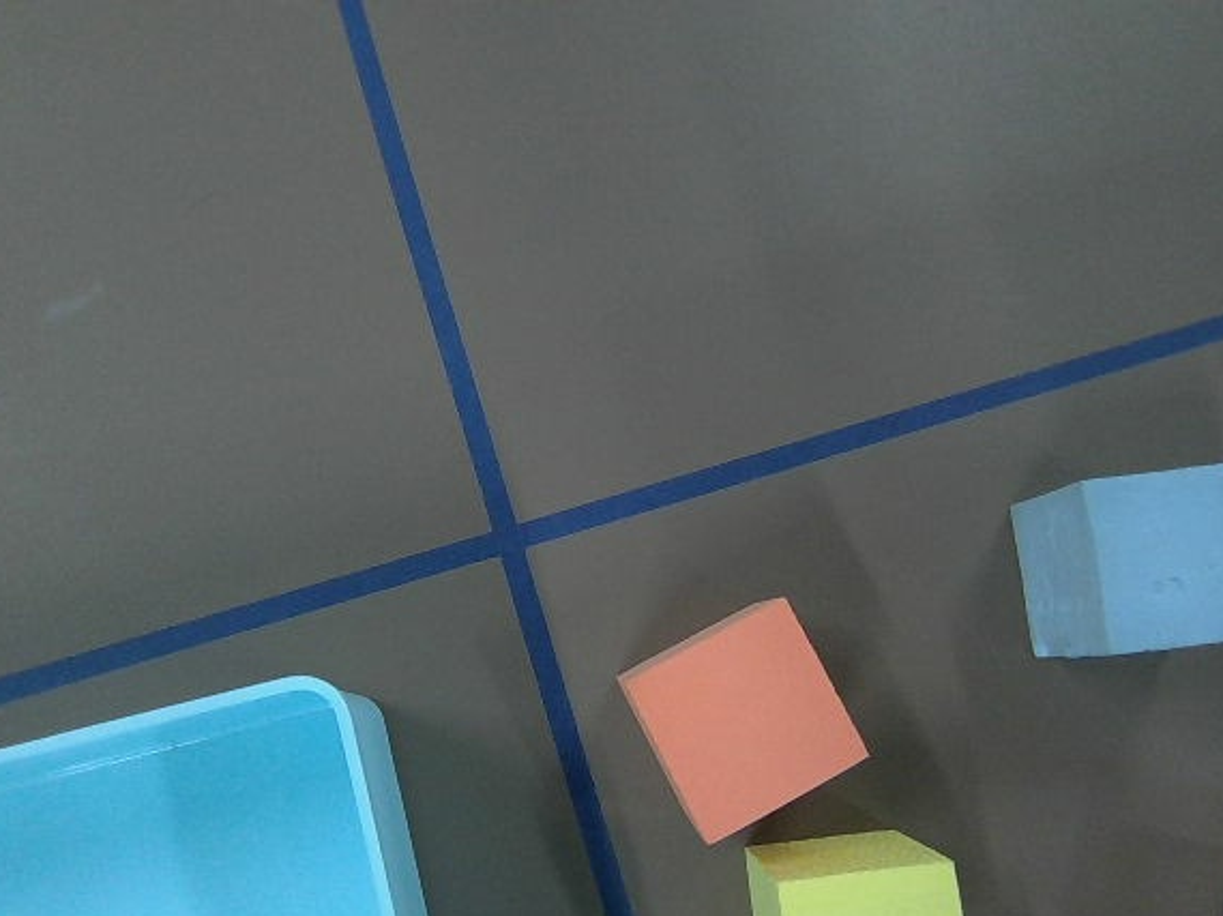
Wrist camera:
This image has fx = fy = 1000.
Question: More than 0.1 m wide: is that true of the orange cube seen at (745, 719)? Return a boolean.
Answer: False

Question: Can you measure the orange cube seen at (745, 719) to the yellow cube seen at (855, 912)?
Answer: About 0.070 m

